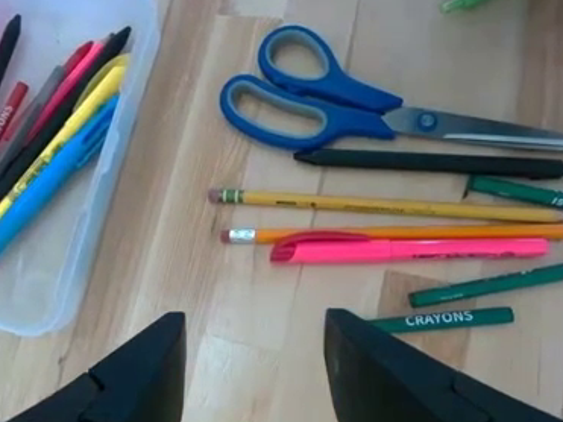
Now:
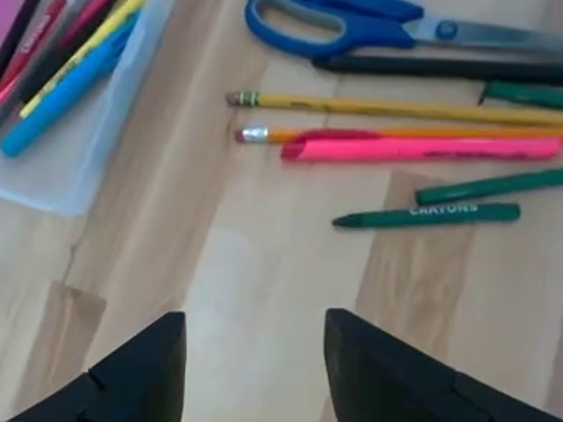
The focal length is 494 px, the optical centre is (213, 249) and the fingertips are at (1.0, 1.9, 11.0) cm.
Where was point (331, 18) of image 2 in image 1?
[310, 109]
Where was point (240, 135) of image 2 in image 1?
[226, 236]
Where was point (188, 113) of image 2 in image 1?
[170, 211]
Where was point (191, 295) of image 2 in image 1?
[188, 403]
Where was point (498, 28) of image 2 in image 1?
[475, 119]
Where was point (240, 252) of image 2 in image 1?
[234, 362]
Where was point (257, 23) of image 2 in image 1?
[233, 113]
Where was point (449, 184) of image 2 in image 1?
[442, 286]
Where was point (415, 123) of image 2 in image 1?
[402, 221]
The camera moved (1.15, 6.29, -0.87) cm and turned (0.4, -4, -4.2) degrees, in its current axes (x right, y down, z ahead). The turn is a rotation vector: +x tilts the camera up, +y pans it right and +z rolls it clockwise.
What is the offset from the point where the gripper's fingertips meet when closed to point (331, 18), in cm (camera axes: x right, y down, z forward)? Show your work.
Same point in image 1: (310, 109)
Lens distortion: small
Corrected for the turn = (310, 109) rotated by (-0.4, 4, 4.2) degrees = (356, 119)
Shift in y = 119 - 18 = 101 px
Pixels from centre = 119 - 249 = -130 px
Depth = (focal length · move down - pixels from centre · move ahead) / shift = (494 · 6.29 - (-130) · (-0.87)) / 101 = (3107.26 - 113.1) / 101 = 2994.16 / 101 = 29.6 cm
Right of the camera ≈ 7.2 cm
Down from the camera ≈ -14.0 cm
From the fingertips = (right, down, depth) - fingertips = (7.2, -14.0, 29.6) - (1.0, 1.9, 11.0) = (6.2, -15.9, 18.6) cm
Is that point where the fingertips would close? no
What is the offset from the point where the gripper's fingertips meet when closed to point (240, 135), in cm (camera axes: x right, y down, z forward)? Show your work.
Same point in image 1: (226, 236)
Lens distortion: small
Corrected for the turn = (226, 236) rotated by (-0.4, 4, 4.2) degrees = (261, 242)
Shift in y = 242 - 135 = 107 px
Pixels from centre = 242 - 249 = -7 px
Depth = (focal length · move down - pixels from centre · move ahead) / shift = (494 · 6.29 - (-7) · (-0.87)) / 107 = (3107.26 - 6.09) / 107 = 3101.17 / 107 = 29.0 cm
Right of the camera = (x - centre x) · depth / focal length = (240 - 213) · 29.0 / 494 = 1.6 cm
Down from the camera = (y - centre y) · depth / focal length = (135 - 249) · 29.0 / 494 = -6.7 cm
From the fingertips = (right, down, depth) - fingertips = (1.6, -6.7, 29.0) - (1.0, 1.9, 11.0) = (0.6, -8.6, 18.0) cm
Is that point where the fingertips would close? no
